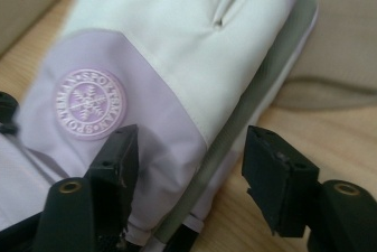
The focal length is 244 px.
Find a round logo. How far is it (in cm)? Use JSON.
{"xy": [88, 103], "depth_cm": 11.0}
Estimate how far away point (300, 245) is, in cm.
11.2
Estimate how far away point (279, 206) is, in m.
0.072
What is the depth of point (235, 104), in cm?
11.4
